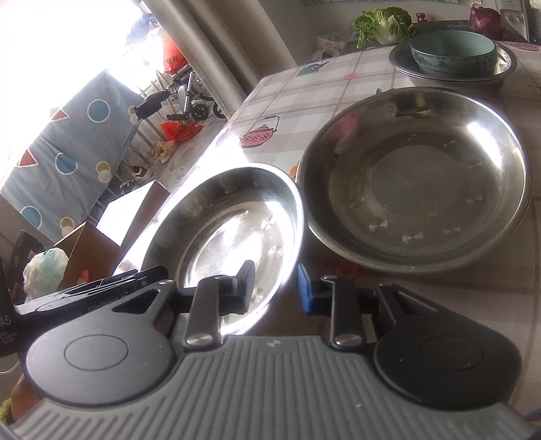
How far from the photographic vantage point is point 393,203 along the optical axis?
0.188 metres

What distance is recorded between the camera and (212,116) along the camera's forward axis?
2098mm

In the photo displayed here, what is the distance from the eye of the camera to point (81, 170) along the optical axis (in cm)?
166.8

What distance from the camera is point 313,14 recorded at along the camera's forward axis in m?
1.597

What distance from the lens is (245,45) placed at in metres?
1.482

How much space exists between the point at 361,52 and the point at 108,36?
2530 mm

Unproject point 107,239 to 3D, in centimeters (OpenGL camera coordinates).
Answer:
(-41.9, -8.3, -53.5)

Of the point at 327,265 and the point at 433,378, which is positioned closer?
the point at 433,378

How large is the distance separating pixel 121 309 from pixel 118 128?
93.69 inches

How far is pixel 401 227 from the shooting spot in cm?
17.2

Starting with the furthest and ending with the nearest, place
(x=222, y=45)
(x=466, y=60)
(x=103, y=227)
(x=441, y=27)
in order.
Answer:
1. (x=222, y=45)
2. (x=103, y=227)
3. (x=441, y=27)
4. (x=466, y=60)

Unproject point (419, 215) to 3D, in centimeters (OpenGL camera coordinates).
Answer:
(11.1, -0.7, -16.9)

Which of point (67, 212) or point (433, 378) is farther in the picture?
point (67, 212)

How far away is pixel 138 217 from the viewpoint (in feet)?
2.109

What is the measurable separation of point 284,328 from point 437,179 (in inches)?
6.55

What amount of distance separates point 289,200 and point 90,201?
7.322 ft

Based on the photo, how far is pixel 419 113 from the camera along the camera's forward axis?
7.89 inches
